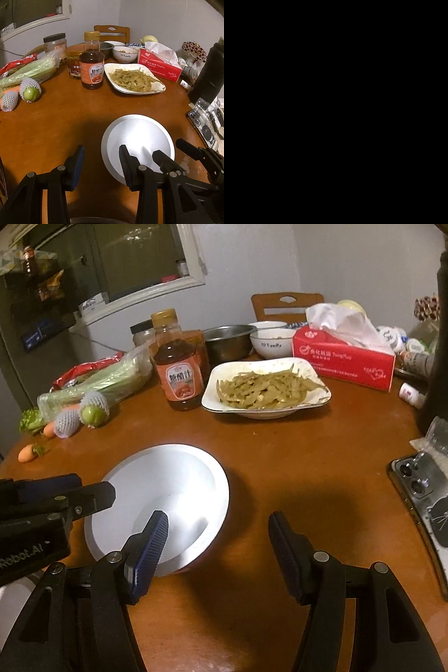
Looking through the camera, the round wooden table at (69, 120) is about 20.7 cm away.
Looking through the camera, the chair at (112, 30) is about 90.0 cm away.
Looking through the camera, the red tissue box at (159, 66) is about 34.2 cm away.
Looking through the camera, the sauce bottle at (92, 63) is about 22.0 cm away.
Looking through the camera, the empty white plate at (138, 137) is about 16.7 cm away.
